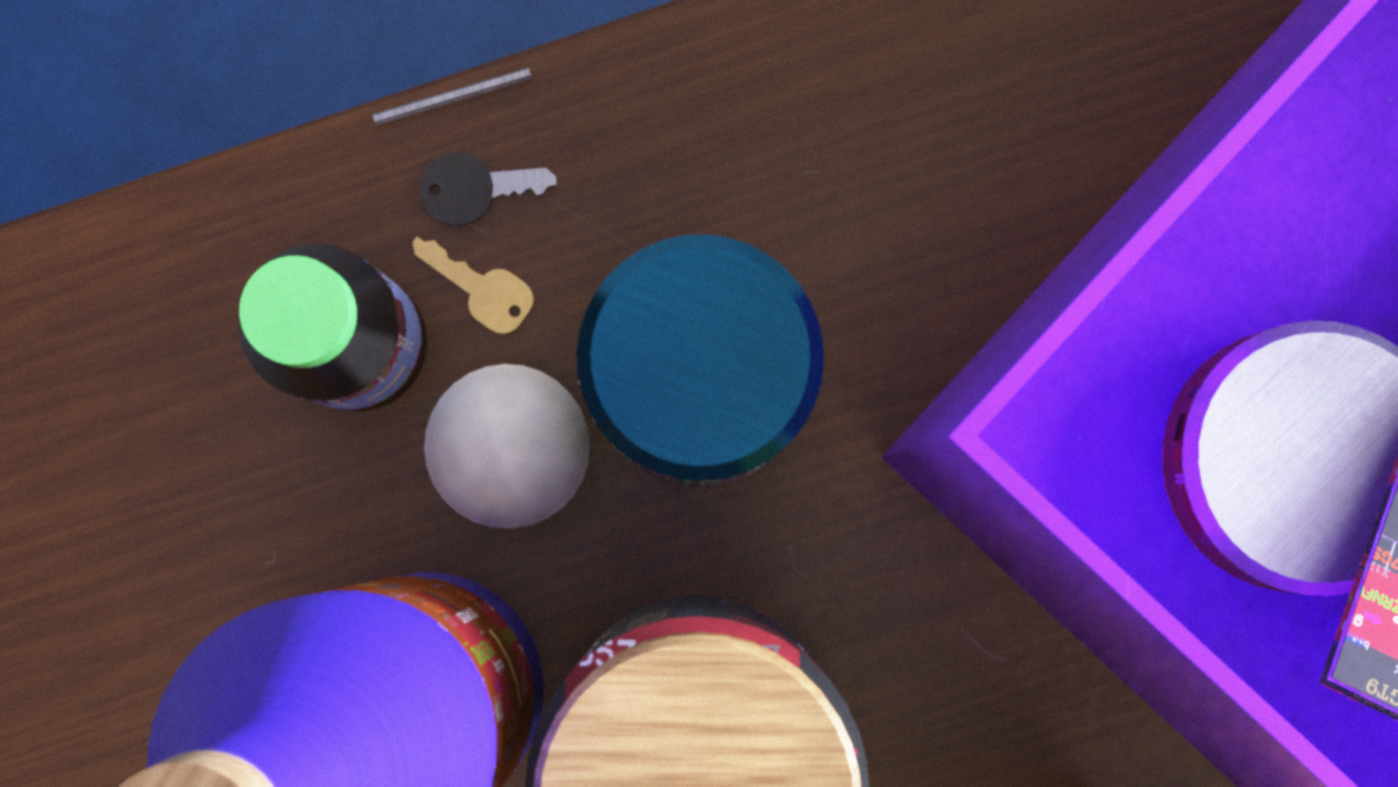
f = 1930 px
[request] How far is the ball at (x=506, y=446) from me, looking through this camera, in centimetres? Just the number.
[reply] 57.9
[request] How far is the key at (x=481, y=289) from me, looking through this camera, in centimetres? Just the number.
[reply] 63.0
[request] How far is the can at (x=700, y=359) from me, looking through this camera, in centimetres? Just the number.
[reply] 51.0
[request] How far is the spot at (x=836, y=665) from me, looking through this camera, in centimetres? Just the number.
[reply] 62.6
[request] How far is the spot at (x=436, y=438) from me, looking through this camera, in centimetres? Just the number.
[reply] 58.9
